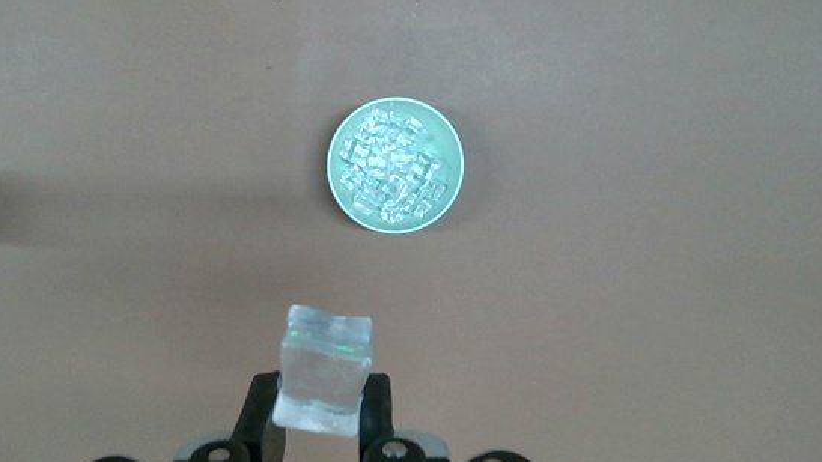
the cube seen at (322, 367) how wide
2.3 cm.
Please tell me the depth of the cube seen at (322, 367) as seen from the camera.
14.9 cm.
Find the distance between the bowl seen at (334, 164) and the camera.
58.9 cm.
